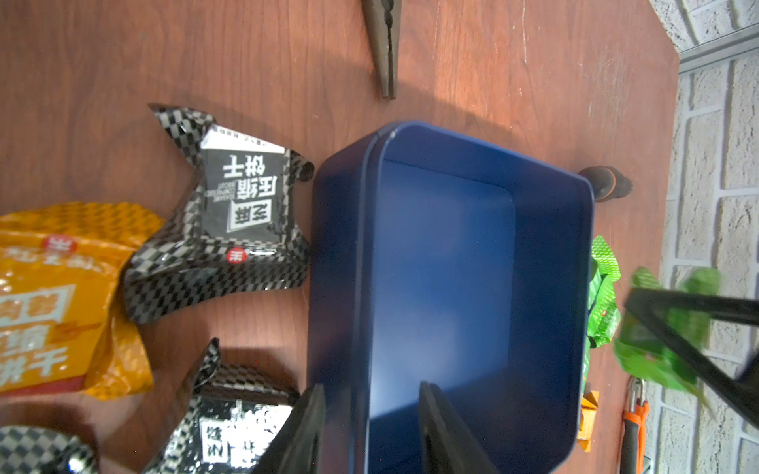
If a box is put right beside the black cookie packet near <230, 244> on its right-hand side in the picture, is it horizontally closer to the green packet near <646, 359> than the black cookie packet near <230, 244> is?
yes
Which direction, right or left, do you sweep the green packet near <646, 359> to get it farther from the gripper, as the camera sees it?
right
If depth is the z coordinate along the optical axis, pointing away from the lens, is the depth of the green packet near <646, 359> higher than that of the black cookie packet near <230, 244>?
yes
If this photo were flipped top to bottom, which half would the black cookie packet near <230, 244> appear in, right or left?
left
Which of the green packet near <646, 359> or the black cookie packet near <230, 244> survives longer if the picture is cropped upward from its bottom?
the black cookie packet
